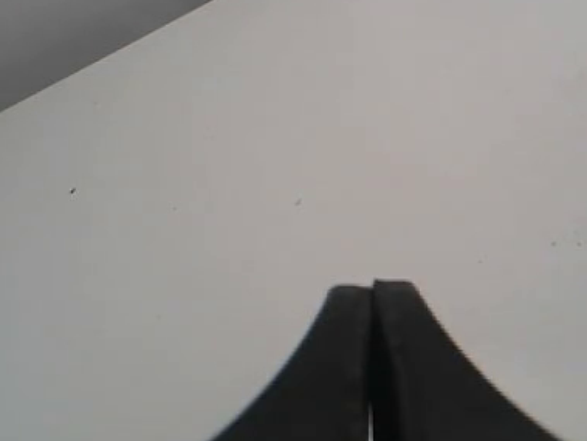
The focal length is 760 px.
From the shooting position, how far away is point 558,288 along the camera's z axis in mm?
295

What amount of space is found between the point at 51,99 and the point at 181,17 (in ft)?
0.406

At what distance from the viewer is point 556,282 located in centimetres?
29.8

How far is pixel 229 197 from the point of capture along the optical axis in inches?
17.48

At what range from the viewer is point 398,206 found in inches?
14.72

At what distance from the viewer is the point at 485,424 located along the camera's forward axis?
0.076 m

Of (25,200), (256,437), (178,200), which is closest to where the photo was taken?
(256,437)

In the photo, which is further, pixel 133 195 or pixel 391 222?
pixel 133 195

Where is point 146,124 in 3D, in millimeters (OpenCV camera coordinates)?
(-102, -68, 543)

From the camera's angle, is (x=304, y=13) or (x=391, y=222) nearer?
(x=391, y=222)

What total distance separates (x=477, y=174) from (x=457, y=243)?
1.66 inches

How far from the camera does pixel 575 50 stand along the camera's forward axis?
1.262 ft

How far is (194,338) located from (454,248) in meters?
0.135

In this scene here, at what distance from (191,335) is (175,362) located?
1.5 cm

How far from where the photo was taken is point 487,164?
362mm

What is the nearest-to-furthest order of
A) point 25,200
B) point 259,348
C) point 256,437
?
point 256,437 < point 259,348 < point 25,200

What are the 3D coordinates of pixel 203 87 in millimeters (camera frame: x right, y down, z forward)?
(-63, -95, 543)

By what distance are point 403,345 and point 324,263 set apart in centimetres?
27.6

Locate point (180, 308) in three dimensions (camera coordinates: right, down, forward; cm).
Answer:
(-5.7, 4.5, 40.1)

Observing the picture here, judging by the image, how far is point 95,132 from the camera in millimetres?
567

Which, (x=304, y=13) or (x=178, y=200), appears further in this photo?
(x=304, y=13)

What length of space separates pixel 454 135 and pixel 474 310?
0.112 meters

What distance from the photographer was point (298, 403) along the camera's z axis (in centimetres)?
8.2
